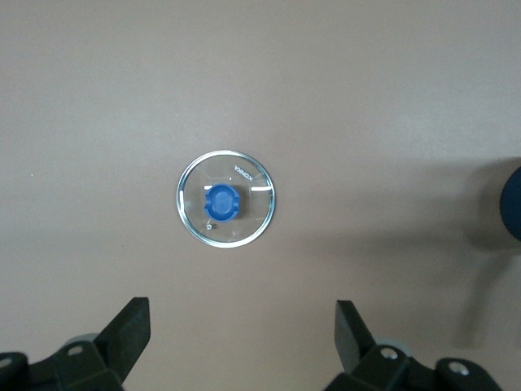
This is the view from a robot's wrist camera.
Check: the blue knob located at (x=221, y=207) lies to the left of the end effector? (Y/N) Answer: Y
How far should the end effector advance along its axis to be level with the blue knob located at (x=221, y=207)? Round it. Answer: Around 35 centimetres
